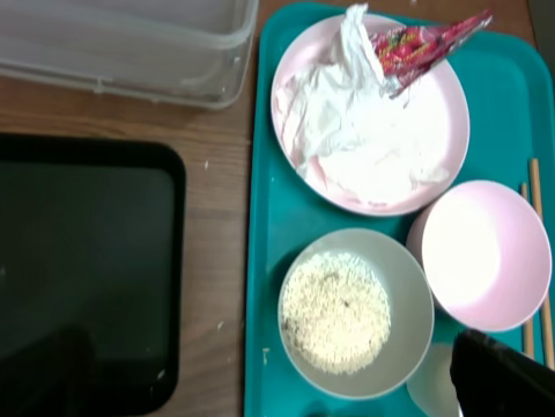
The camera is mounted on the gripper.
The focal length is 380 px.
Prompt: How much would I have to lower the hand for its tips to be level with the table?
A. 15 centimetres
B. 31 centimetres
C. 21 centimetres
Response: C. 21 centimetres

